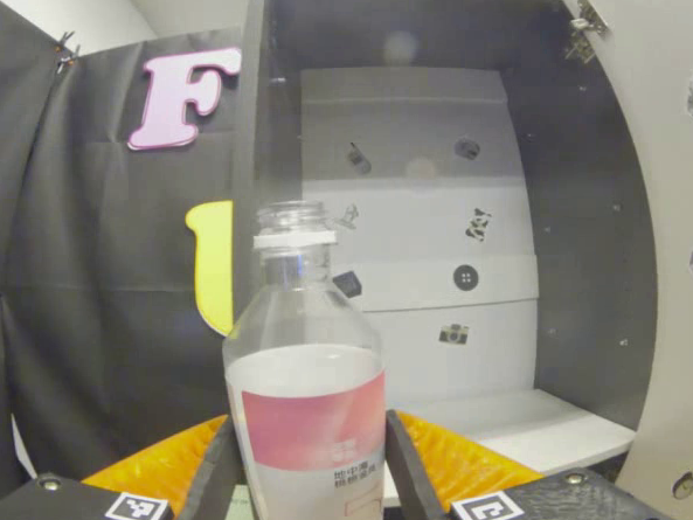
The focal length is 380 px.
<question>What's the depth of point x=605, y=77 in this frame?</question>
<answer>28.8 cm</answer>
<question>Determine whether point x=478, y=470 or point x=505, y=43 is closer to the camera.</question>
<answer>point x=478, y=470</answer>
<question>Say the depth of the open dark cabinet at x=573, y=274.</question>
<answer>43.5 cm</answer>
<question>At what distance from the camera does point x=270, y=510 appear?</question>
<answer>11.4 cm</answer>
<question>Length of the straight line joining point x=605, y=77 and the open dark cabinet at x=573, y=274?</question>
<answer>28.3 cm</answer>
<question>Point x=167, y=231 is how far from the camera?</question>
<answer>74.2 cm</answer>
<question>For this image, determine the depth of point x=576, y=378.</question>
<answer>40.9 cm</answer>
